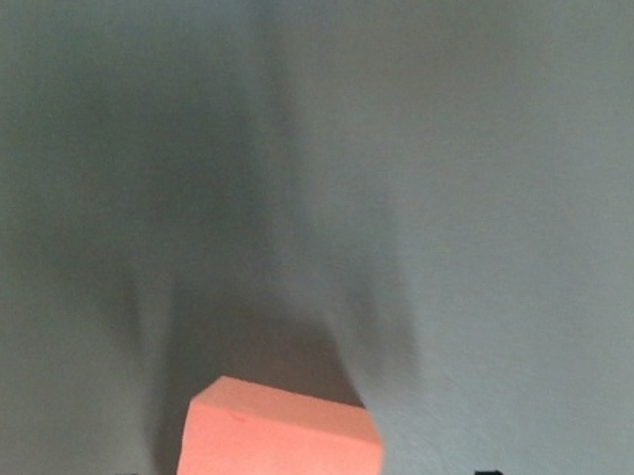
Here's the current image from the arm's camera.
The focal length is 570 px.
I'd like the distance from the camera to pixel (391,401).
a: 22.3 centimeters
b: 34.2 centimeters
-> a
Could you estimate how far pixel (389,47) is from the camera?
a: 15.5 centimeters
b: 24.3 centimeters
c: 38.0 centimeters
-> b
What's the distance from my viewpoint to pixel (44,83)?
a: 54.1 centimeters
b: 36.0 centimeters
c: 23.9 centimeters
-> c
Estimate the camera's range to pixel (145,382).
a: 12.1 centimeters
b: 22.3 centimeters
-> b
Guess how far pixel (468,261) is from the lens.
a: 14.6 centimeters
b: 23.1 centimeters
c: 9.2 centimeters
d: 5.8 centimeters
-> b
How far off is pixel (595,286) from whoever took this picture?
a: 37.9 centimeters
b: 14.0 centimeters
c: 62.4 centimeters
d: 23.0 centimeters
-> d
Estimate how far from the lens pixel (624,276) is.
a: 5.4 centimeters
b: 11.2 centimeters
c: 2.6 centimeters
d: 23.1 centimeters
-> d
